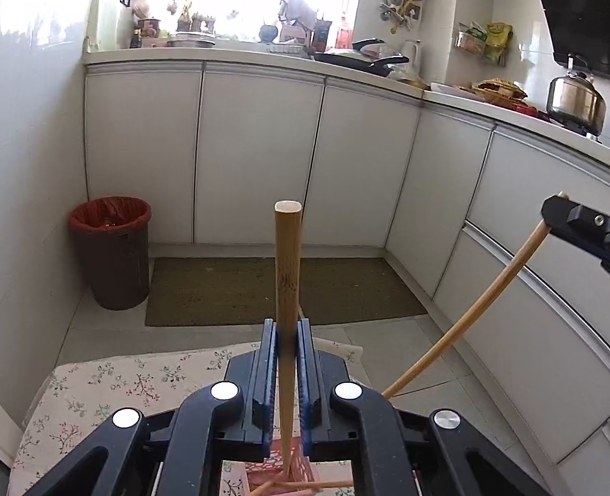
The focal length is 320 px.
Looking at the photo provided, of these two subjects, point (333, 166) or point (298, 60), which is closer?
point (298, 60)

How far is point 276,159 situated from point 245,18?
2.882 feet

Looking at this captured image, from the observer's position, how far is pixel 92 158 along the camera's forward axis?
860 mm

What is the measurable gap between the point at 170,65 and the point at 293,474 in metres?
1.040

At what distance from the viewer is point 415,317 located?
3.651 feet

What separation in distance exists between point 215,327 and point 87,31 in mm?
1033

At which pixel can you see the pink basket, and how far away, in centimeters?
(281,495), 23.8 centimeters

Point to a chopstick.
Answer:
(288, 307)

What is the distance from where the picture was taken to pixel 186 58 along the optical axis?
2.589ft

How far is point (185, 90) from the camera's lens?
85.2cm

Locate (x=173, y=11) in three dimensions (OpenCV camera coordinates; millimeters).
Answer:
(-607, -1137, 1104)

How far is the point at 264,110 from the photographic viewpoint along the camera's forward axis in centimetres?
95.8

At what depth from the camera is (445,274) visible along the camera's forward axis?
100.7 centimetres

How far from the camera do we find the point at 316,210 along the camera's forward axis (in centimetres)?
120.3

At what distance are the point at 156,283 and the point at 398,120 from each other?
1.065 metres

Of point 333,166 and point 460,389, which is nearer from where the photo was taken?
point 460,389

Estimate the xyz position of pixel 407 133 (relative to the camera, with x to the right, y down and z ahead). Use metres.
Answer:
(0.400, -0.441, 1.129)

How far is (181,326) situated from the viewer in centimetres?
87.6

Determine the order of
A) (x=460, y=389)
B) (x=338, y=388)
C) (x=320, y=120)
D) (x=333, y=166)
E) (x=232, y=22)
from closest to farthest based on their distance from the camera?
1. (x=338, y=388)
2. (x=460, y=389)
3. (x=320, y=120)
4. (x=333, y=166)
5. (x=232, y=22)
